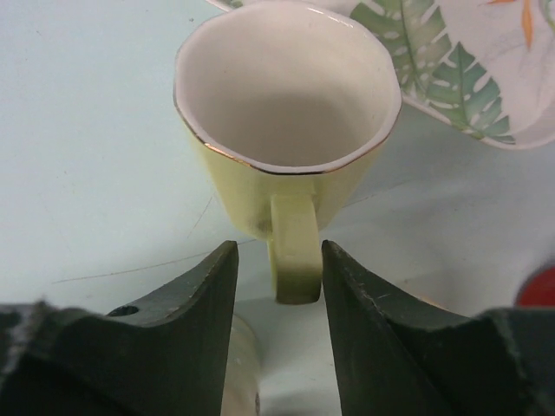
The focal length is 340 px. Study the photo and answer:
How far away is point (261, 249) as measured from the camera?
24.3 centimetres

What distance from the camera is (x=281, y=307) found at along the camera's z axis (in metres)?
0.25

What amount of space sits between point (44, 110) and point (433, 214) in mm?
282

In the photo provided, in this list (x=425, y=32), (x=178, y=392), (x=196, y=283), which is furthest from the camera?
(x=425, y=32)

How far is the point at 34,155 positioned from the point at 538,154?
1.165ft

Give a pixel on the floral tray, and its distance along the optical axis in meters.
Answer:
[468,87], 0.228 meters

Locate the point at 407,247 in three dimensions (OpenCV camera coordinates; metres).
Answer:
(0.090, 0.027, 0.243)

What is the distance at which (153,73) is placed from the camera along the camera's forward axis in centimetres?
23.1

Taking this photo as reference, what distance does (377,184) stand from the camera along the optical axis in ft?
0.78

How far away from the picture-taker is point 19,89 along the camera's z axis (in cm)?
23.2

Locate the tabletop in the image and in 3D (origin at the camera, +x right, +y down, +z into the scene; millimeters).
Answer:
(88,129), at (-135, -56, 235)

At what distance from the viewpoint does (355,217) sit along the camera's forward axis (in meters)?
0.24

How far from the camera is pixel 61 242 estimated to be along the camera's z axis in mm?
243

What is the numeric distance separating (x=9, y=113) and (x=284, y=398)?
0.28 metres

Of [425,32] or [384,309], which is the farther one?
[425,32]

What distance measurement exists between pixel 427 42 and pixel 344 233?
14.1 cm

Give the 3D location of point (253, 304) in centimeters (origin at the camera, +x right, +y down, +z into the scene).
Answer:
(-2.0, 6.9, 24.8)

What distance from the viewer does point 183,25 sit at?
227 millimetres

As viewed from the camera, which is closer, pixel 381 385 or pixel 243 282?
pixel 381 385
